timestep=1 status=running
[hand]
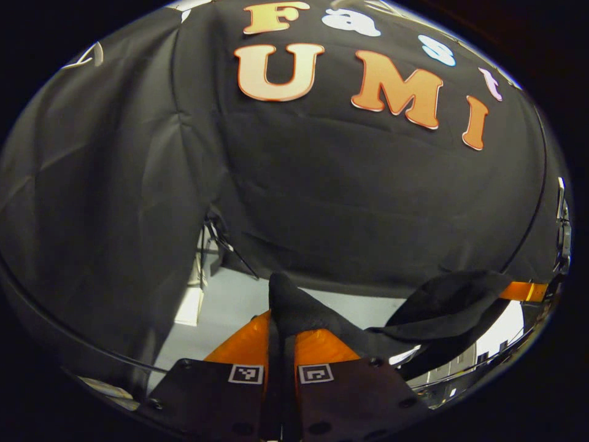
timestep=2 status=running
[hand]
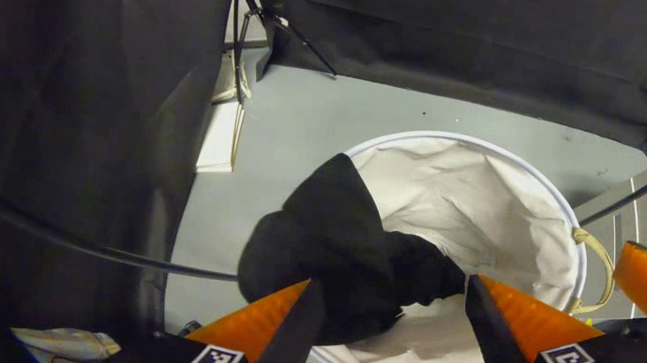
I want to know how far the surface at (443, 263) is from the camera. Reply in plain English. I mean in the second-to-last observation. It's about 81.3cm away.
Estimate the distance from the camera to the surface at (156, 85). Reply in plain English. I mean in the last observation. I'd say 63.9cm.
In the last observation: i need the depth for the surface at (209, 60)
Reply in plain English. 75.2cm, roughly.
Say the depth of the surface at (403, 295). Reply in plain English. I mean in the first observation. Looks like 101.0cm.
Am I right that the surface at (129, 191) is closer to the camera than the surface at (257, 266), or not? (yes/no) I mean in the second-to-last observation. yes
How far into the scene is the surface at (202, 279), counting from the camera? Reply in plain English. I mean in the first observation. 93.9cm, roughly.
